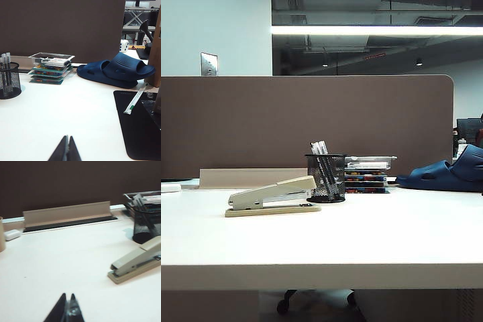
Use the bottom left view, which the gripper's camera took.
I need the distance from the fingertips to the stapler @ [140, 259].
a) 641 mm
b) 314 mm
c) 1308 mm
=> b)
